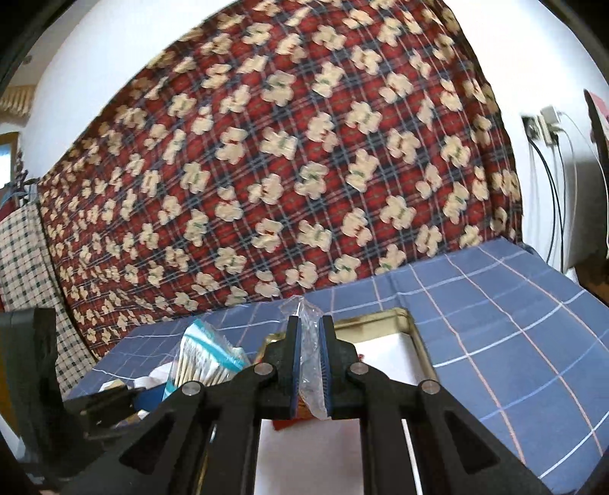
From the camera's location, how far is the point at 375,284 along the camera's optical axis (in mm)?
467

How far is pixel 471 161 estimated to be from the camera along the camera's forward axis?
39.2cm

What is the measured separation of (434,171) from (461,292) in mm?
255

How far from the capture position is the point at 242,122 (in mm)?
398

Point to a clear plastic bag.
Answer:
[310,358]

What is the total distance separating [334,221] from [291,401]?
441 millimetres

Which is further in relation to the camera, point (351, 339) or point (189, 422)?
point (351, 339)

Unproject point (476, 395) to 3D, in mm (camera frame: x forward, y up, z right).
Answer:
(163, -137, 174)

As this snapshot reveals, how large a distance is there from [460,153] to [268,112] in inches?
16.40

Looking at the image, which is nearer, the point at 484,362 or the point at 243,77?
the point at 484,362

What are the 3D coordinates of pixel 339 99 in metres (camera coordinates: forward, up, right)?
(0.387, 0.329, 0.065)

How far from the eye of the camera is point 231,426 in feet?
0.165

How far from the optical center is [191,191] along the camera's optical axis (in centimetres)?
45.7

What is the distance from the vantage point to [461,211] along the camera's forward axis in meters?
0.435

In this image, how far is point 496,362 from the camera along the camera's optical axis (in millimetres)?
182

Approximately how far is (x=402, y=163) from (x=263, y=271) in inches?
15.13

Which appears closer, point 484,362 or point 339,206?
point 484,362

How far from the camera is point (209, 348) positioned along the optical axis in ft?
0.475
